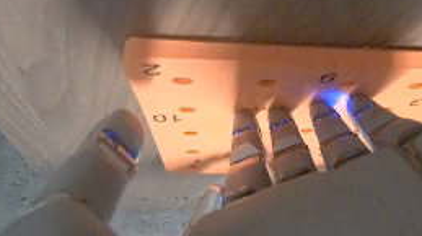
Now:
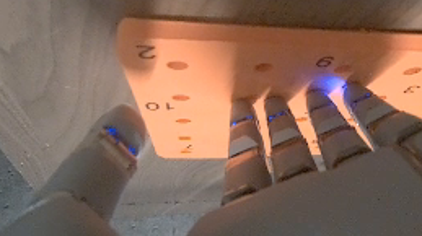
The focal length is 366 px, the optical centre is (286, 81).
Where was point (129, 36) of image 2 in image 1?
[135, 55]
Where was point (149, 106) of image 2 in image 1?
[156, 118]
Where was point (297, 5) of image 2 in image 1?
[298, 32]
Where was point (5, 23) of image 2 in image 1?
[24, 47]
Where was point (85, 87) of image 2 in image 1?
[98, 100]
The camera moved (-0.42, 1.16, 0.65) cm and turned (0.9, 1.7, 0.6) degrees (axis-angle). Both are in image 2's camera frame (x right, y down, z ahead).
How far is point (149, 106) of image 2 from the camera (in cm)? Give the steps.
Same point in image 1: (156, 118)
Lens distortion: small
Without the rotation = (156, 118) rotated by (-0.9, -1.7, -0.6) degrees = (144, 126)
Disparity in y = 126 - 106 = 20 px
Pixels from centre = 126 - 81 = 45 px
Depth = (focal length * move down - pixels from centre * move ahead) / disparity = (366 * 1.16 - 45 * 0.65) / 20 = (424.56 - 29.25) / 20 = 395.31 / 20 = 19.8 cm
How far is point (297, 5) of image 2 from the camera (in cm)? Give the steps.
Same point in image 1: (298, 32)
Lens distortion: small, but non-square pixels can throw off triangulation
Depth ≈ 14.6 cm
